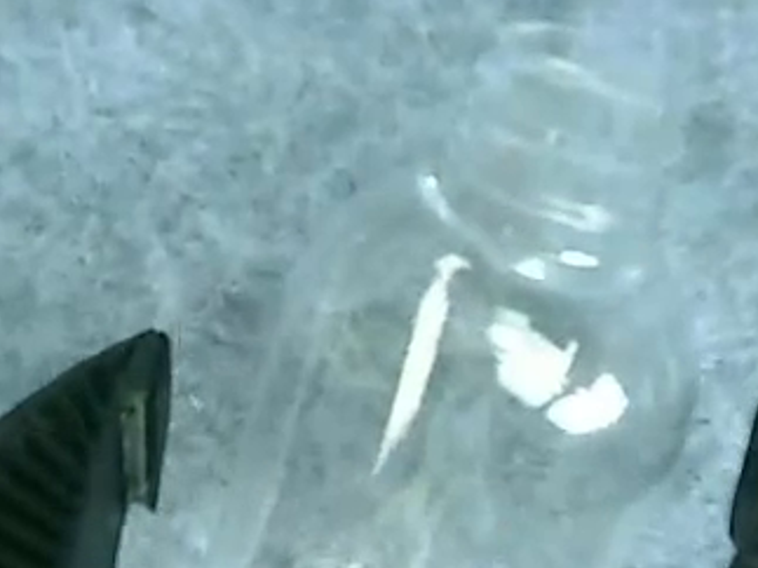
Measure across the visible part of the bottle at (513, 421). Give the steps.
True size ≈ 5.4 cm
Edge pixels: (272, 351), (668, 467)
Apparent size = √((668 - 272)² + (467 - 351)²) = 413 px
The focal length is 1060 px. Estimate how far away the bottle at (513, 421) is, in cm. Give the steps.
Depth = focal length × true size / apparent size = 1060 × 5.4 / 413 = 13.9 cm
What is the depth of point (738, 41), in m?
0.12
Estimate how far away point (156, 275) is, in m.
0.13
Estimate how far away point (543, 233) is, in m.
0.12
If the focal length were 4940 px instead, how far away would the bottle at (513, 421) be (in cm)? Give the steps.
Depth = focal length × true size / apparent size = 4940 × 5.4 / 413 = 64.6 cm
